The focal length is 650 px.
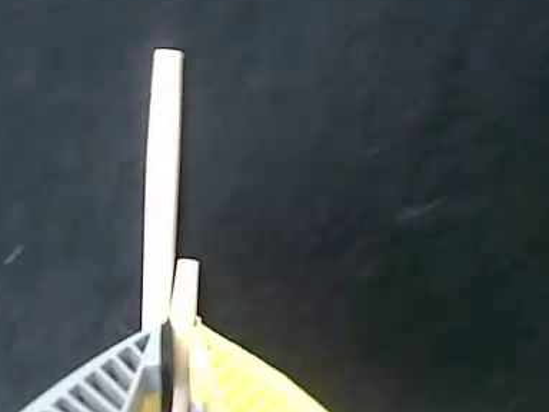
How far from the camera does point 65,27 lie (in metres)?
0.110

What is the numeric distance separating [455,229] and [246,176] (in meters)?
0.040

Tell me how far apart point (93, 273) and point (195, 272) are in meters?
0.019

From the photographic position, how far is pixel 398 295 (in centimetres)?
12.6

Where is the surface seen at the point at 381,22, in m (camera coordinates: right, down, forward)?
(0.018, -0.031, 0.114)

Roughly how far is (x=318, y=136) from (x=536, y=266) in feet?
0.157

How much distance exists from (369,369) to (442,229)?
3.1cm

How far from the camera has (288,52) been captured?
11.4 cm

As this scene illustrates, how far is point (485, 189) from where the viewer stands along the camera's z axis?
0.401ft

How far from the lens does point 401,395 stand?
131 mm

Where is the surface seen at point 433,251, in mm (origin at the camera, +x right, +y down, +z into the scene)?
(29, 8, 124)

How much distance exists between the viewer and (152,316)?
12.2 centimetres

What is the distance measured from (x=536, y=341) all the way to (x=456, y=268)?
0.022 metres

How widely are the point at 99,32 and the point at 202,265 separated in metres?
0.045

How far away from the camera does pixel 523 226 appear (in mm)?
124

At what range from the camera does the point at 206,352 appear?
0.119 metres

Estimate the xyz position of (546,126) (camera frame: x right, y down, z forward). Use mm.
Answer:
(47, -14, 120)

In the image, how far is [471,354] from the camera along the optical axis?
130mm
